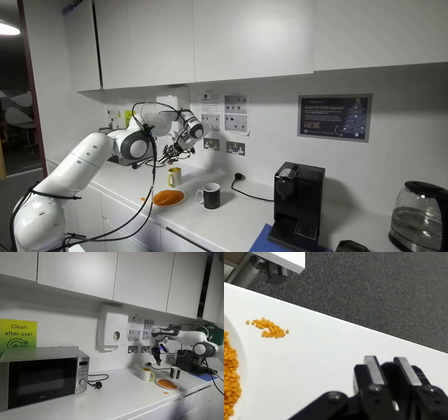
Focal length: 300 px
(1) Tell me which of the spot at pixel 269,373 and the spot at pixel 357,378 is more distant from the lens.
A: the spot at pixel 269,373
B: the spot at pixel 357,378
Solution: A
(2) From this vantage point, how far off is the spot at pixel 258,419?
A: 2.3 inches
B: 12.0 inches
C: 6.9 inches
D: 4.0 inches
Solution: B
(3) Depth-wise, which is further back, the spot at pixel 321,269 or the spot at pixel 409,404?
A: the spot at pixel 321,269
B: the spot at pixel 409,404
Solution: A
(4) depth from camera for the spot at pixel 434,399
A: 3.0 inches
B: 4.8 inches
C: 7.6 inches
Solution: B
